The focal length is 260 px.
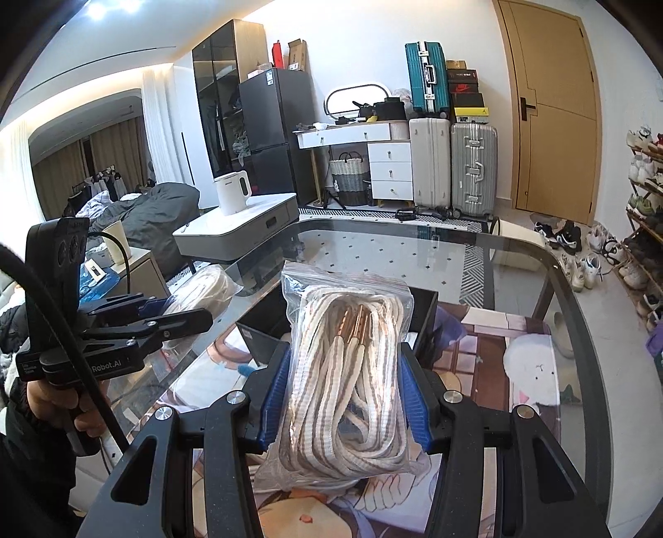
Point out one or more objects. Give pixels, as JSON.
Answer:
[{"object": "bagged striped cord", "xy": [348, 373]}]

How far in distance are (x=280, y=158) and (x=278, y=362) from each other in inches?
94.55

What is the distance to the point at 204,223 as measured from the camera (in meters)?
1.24

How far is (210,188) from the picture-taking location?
277.1 centimetres

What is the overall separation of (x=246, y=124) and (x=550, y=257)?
8.647 feet

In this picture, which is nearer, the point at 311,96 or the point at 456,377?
the point at 456,377

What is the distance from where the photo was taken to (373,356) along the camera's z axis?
10.5 cm

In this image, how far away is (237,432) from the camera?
61 mm

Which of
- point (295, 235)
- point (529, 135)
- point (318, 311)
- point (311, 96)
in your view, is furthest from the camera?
point (311, 96)

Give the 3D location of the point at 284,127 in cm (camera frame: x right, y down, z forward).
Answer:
(-52.6, -140.7, 188.5)

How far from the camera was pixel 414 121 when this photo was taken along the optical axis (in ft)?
4.83

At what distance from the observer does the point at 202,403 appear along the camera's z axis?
0.24 m

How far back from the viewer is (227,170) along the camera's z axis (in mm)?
2520

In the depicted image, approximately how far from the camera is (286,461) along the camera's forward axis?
2.94 inches

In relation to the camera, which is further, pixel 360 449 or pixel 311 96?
pixel 311 96

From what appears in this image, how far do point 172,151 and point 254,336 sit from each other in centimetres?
375.1

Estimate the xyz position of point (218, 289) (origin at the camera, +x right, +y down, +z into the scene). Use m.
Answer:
(-0.098, 0.002, 0.182)

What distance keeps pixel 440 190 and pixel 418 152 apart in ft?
1.07
